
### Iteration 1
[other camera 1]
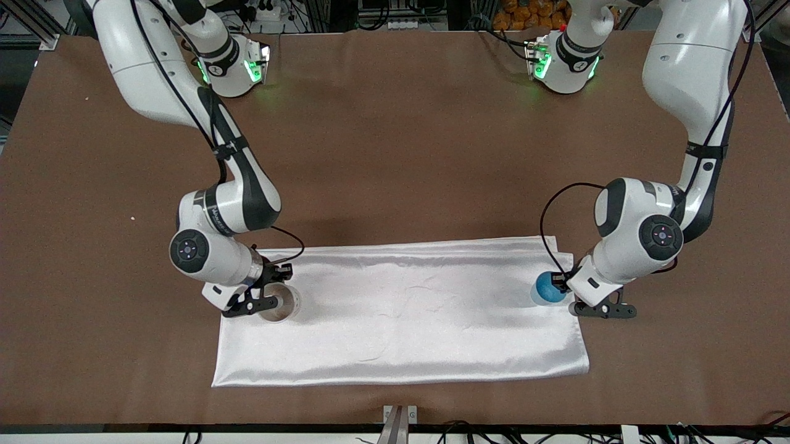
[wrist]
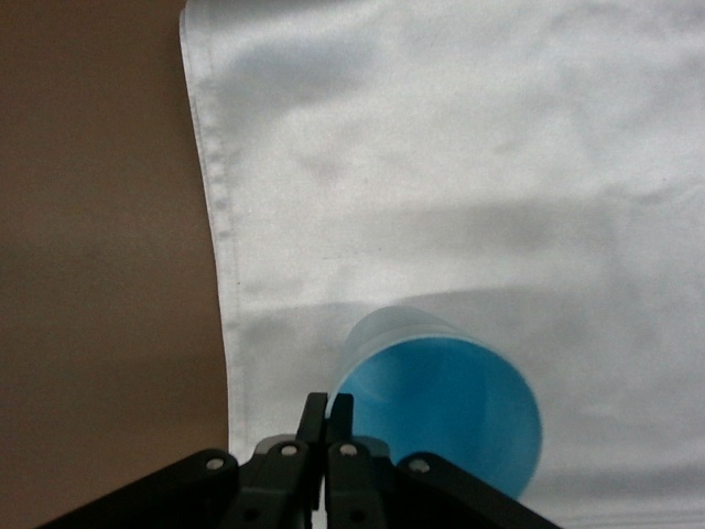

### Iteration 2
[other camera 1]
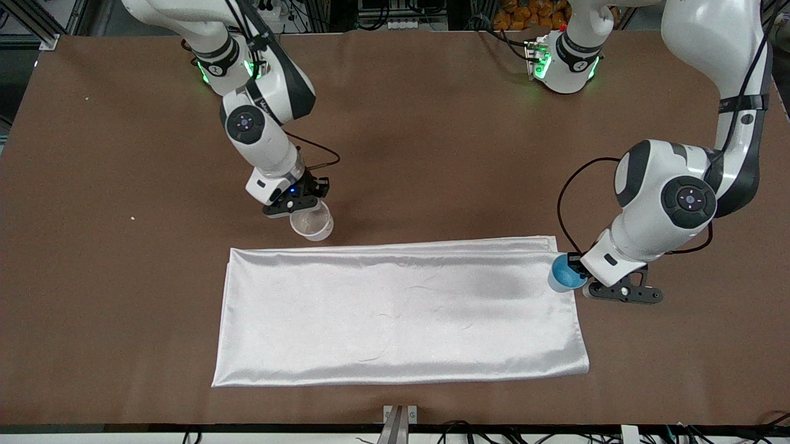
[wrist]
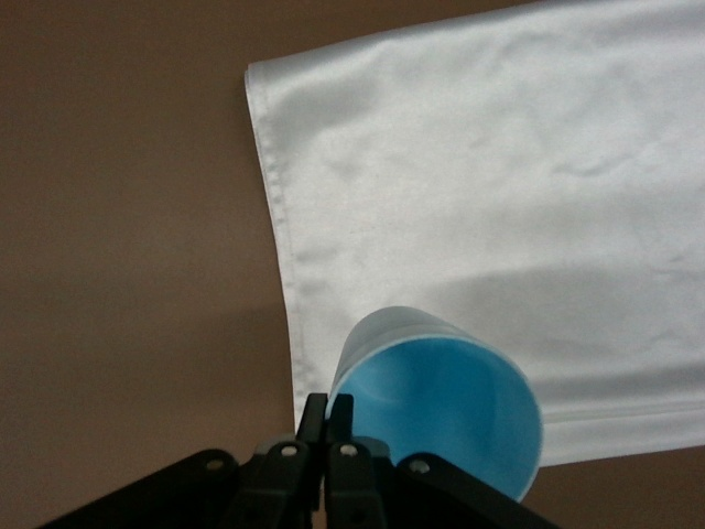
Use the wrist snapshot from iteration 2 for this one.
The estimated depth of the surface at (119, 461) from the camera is 37.1 cm.
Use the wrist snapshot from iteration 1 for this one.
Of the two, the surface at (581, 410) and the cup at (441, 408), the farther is the surface at (581, 410).
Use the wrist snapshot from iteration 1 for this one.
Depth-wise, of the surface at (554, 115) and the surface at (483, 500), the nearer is the surface at (483, 500).
